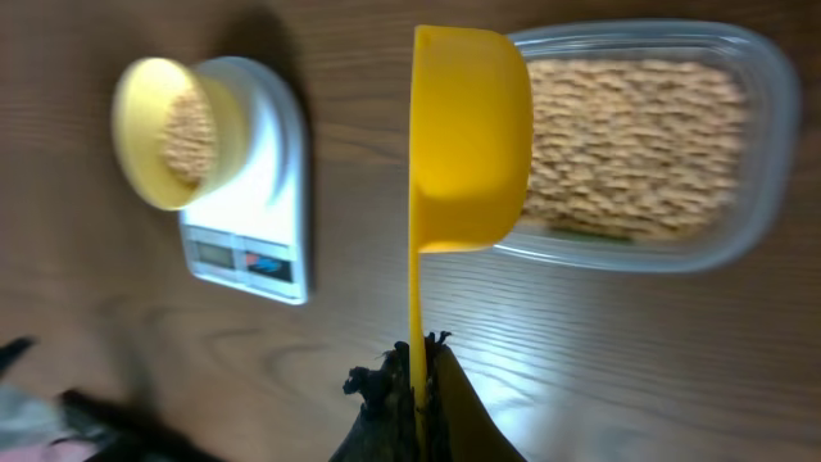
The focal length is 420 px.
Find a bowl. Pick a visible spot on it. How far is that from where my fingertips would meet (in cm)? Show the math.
Where the fingertips would meet: pixel (405, 381), depth ≈ 9.5 cm
Bowl: pixel (158, 78), depth ≈ 33.7 cm
Forward = object depth − fingertip depth = 33.7 − 9.5 = 24.2 cm
Right of the fingertips ≈ -20.3 cm
Down from the fingertips ≈ -15.7 cm
Total distance = √(forward² + right² + down²) = √(24.2² + (-20.3)² + (-15.7)²) = 35.3 cm
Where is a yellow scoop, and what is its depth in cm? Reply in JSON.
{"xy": [471, 109], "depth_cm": 10.0}
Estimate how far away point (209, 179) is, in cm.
31.6
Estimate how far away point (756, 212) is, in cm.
18.4
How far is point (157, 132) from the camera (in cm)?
37.3
